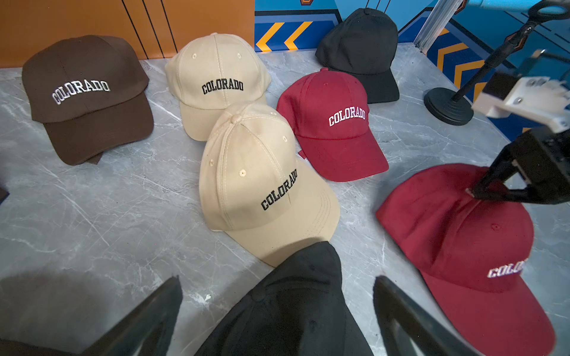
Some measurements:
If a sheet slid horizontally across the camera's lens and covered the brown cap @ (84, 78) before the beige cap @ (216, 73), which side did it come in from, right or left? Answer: left
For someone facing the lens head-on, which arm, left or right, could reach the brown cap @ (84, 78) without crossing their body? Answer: right
